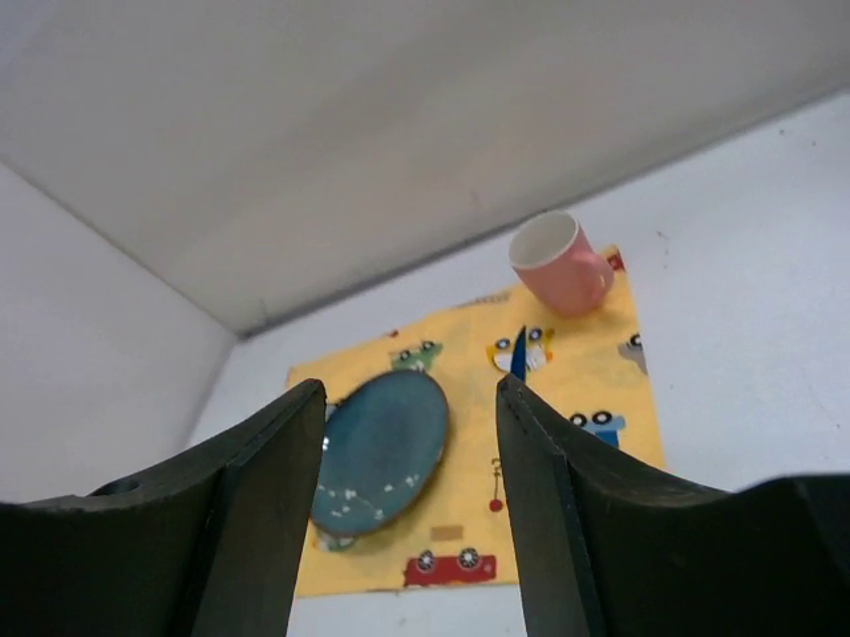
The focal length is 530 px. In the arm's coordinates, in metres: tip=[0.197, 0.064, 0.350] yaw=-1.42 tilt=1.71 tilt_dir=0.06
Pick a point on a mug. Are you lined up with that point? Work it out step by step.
Mug: pixel (558, 262)
Spot straight below the gripper: below the image
Error right in the image: about 0.007 m
Error up in the image: about 0.331 m
Image right, in the arm's axes = (cos(yaw), sin(yaw)) = (cos(-1.42), sin(-1.42)) = (0.150, -0.989)
Image up, in the arm's axes = (-sin(yaw), cos(yaw)) = (0.989, 0.150)
Move = error right * image right + error up * image up = 0.007 * (0.150, -0.989) + 0.331 * (0.989, 0.150) = (0.328, 0.043) m
Goal = tip + move = (0.197, 0.064) + (0.328, 0.043) = (0.525, 0.107) m
Distance to move = sqrt(0.328^2 + 0.043^2) = 0.331 m
Lined up (within 0.02 m)? 0.331 >= 0.02, so no
